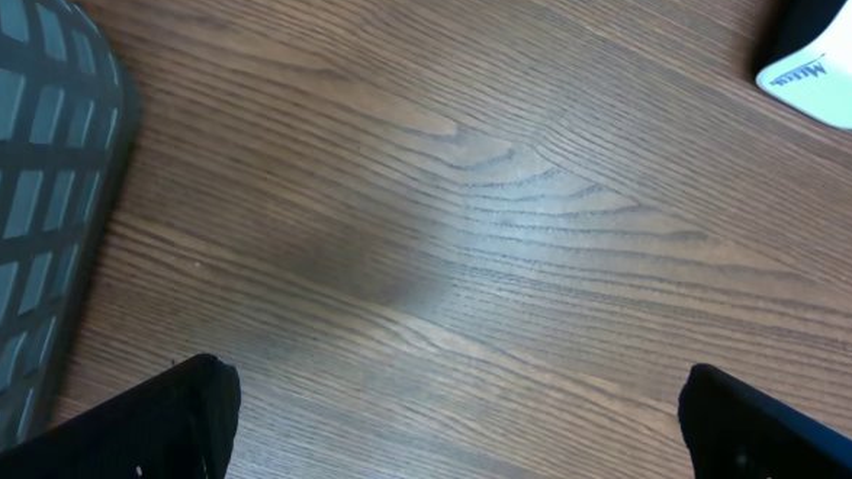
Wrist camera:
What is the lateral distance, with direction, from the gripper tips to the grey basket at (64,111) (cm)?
Left by 15.4 cm.

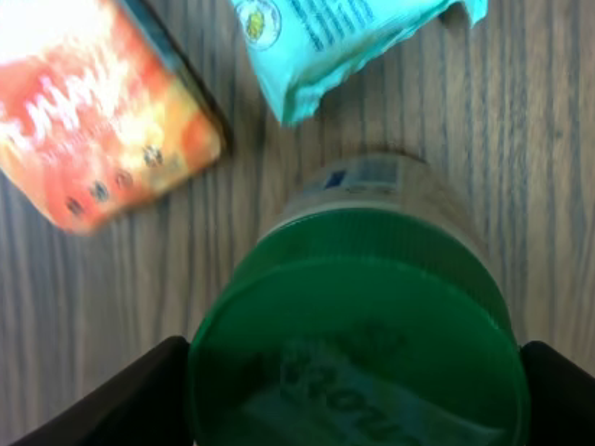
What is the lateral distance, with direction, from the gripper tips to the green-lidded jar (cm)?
Left by 0.2 cm.

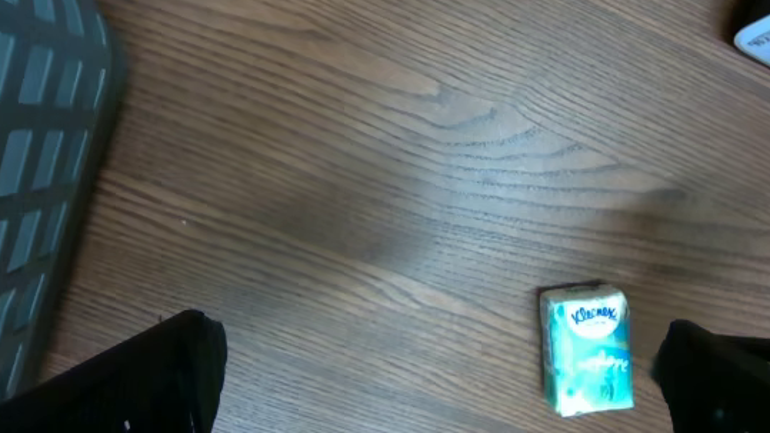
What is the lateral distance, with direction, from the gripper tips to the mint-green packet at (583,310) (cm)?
Right by 9.0 cm.

